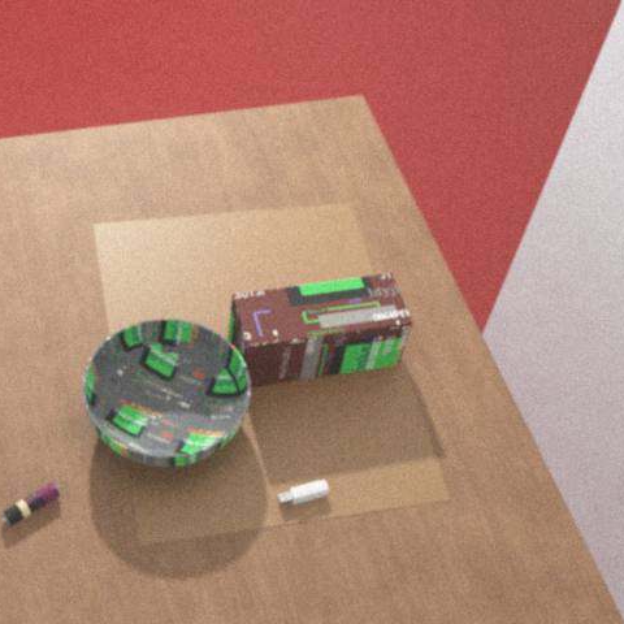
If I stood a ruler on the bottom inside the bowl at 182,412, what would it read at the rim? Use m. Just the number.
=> 0.048
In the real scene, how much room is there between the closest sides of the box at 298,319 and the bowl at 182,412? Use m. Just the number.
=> 0.004
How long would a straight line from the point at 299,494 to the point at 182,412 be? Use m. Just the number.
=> 0.136
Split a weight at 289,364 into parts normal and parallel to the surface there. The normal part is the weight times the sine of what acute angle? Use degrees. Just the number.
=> 0
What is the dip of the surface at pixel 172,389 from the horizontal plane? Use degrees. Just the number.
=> 0
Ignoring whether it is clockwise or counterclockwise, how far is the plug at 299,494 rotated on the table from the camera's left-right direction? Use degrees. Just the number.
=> 21
